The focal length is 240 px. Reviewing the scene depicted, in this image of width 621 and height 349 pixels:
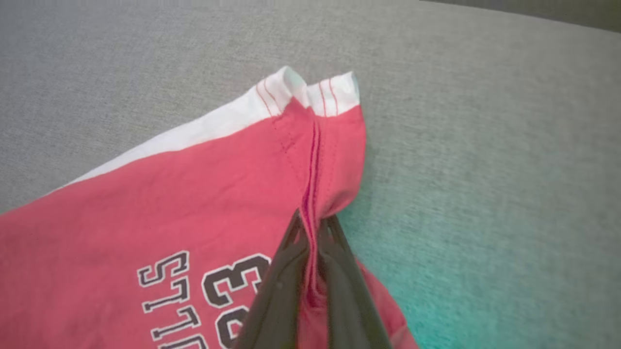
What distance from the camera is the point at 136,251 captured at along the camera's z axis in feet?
0.357

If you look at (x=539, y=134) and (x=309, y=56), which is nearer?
(x=539, y=134)

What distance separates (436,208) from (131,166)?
14.2 centimetres

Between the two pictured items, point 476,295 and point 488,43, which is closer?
point 476,295

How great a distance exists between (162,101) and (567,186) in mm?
202

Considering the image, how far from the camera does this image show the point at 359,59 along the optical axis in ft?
0.400

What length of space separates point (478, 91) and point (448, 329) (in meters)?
0.105

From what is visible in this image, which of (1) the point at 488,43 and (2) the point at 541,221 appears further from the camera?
(1) the point at 488,43

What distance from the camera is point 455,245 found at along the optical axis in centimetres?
9.5

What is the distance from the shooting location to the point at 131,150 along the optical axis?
12.6 cm

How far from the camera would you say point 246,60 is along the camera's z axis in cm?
13.3

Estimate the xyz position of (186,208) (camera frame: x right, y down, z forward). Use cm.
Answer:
(-5.7, 0.7, 11.0)

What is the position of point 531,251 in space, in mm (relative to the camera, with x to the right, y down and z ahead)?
(87, 23, 91)

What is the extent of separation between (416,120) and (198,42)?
13.5 cm

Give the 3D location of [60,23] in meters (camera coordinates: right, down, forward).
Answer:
(-0.203, -0.138, 0.178)

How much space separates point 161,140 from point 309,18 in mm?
107

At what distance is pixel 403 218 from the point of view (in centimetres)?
10.0

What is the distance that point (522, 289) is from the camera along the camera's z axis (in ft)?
0.291

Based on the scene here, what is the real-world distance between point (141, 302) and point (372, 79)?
150 millimetres

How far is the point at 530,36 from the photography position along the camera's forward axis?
0.372 ft

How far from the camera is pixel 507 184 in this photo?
9.7 cm
